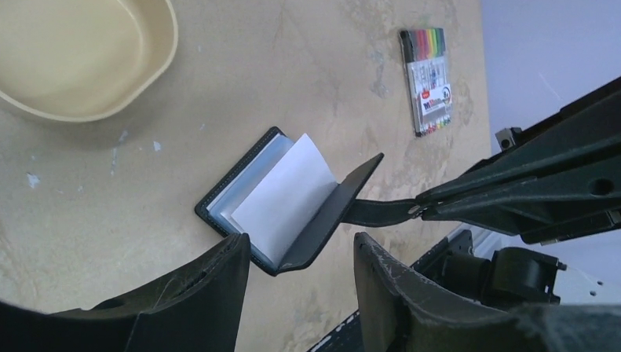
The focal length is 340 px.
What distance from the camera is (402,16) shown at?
44.2cm

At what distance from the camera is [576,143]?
0.521ft

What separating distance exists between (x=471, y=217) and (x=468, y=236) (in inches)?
17.29

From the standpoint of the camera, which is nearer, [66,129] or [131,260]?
[66,129]

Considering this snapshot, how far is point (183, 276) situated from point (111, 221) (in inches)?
6.24

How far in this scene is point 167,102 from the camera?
24.2 cm

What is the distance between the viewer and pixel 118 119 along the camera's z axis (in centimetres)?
22.1

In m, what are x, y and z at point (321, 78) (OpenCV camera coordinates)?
(0.011, -0.098, 0.344)

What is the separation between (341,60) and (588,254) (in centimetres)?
61.6

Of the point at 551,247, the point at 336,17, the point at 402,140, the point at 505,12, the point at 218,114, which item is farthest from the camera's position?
the point at 551,247

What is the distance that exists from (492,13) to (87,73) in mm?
675

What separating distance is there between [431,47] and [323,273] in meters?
0.34

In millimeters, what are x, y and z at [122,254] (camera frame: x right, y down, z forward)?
(-125, 52, 224)

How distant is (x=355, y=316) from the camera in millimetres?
386

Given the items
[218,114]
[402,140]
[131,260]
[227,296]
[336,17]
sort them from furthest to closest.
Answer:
[402,140] → [336,17] → [218,114] → [131,260] → [227,296]

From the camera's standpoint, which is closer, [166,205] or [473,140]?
[166,205]

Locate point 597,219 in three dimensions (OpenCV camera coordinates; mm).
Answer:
(154, 23, 175)

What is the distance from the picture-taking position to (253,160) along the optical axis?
0.28m

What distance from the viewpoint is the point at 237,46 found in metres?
0.28

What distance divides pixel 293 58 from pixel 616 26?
0.54m

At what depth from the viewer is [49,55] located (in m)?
0.19

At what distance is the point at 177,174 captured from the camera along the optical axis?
0.25 meters
